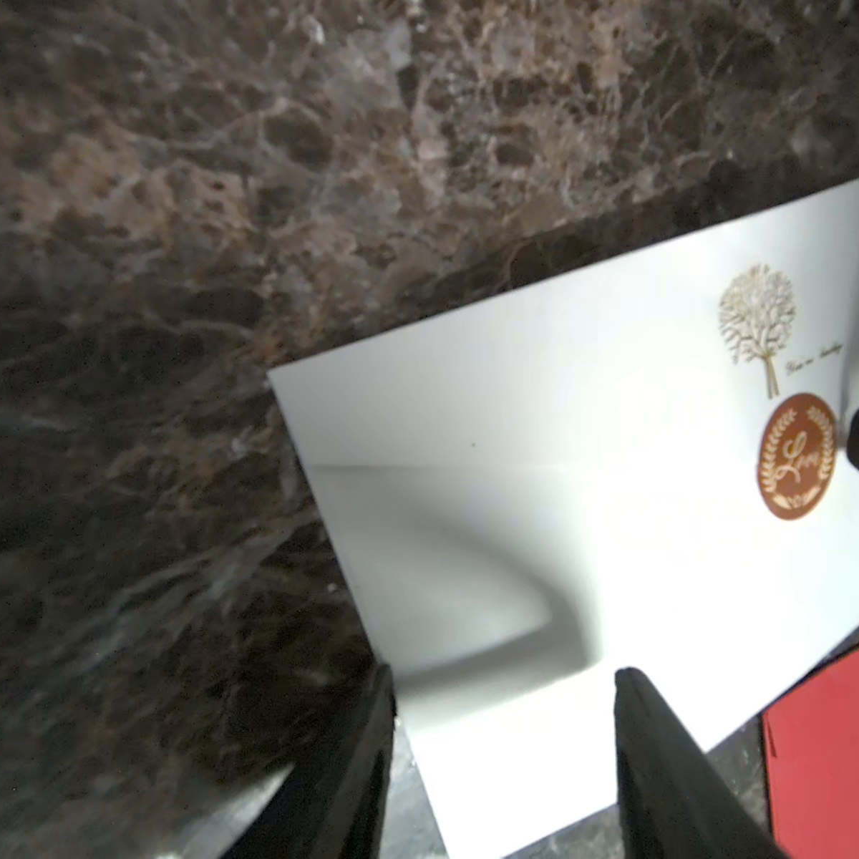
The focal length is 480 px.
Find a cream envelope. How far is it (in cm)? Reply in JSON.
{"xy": [532, 449], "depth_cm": 10.0}
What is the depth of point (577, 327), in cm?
10.1
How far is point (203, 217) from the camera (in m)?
0.08
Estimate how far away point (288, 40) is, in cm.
8.0
